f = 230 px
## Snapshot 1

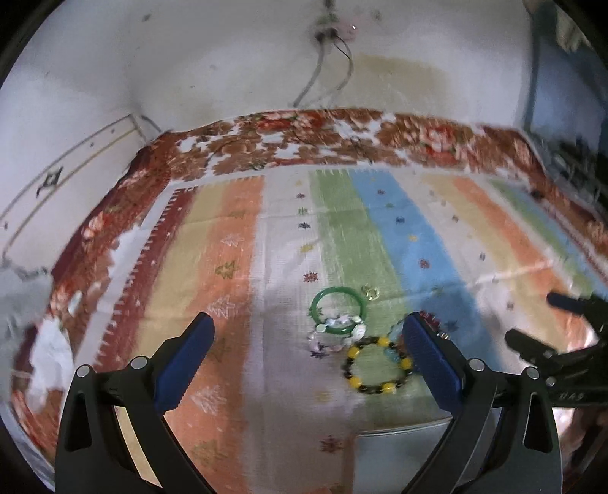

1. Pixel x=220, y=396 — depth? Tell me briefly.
Roughly 21.3 cm from the viewpoint.
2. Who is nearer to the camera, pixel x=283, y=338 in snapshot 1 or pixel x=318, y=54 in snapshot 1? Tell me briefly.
The nearer one is pixel x=283, y=338 in snapshot 1.
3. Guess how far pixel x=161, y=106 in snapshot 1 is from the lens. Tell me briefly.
79.5 cm or so.
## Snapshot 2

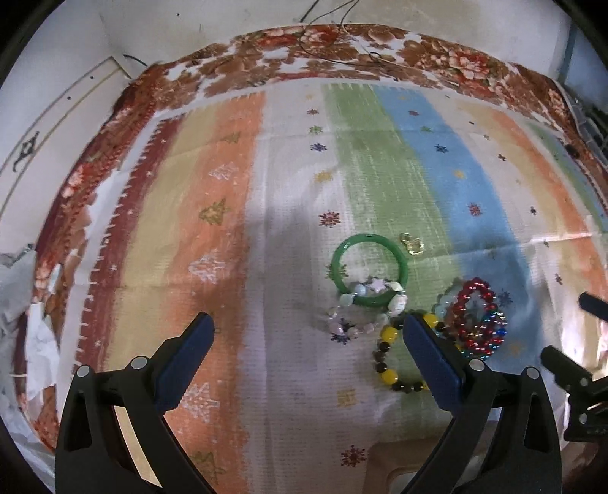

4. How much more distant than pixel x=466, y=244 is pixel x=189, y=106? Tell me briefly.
I'd say 20.2 cm.
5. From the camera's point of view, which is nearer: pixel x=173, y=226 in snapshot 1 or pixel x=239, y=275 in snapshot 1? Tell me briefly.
The closer one is pixel x=239, y=275 in snapshot 1.
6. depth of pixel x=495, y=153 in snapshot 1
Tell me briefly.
Estimated at 74.9 cm.
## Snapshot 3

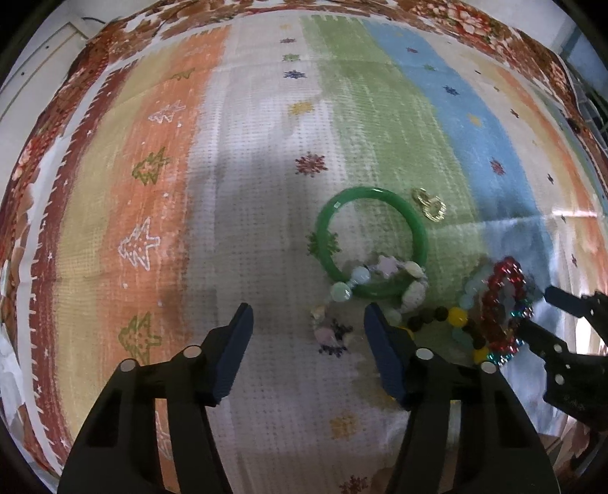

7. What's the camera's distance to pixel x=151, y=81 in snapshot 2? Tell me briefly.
Around 51.1 cm.
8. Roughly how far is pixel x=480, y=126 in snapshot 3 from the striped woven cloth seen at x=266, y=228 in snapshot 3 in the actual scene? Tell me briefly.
approx 25.8 cm
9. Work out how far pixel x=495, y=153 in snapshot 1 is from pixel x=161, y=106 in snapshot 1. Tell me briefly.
About 158.3 cm, straight-line.
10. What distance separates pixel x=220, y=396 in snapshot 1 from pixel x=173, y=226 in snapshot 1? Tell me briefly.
38.2 cm
